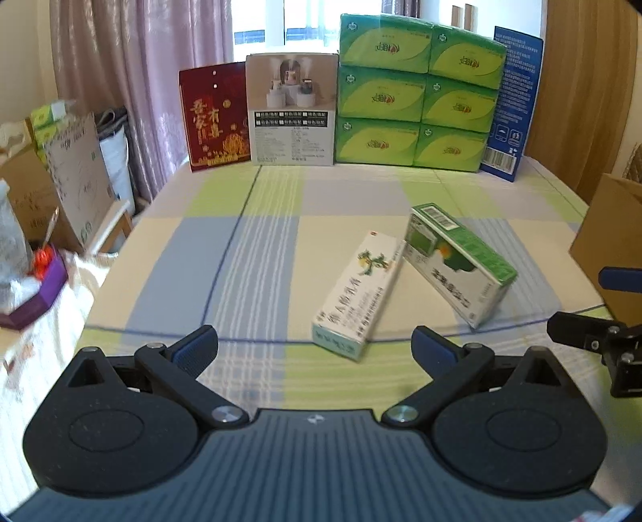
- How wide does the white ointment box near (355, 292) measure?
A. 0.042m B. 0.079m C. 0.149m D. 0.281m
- A.
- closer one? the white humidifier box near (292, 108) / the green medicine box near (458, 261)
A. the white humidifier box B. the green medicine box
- B.
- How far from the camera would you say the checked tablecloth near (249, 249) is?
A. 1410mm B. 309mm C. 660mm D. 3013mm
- B.
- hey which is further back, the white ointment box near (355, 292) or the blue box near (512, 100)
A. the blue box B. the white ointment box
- A.
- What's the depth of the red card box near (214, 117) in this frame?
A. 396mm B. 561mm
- A.
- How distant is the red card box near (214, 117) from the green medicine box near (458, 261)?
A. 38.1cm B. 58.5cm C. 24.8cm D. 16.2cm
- A.
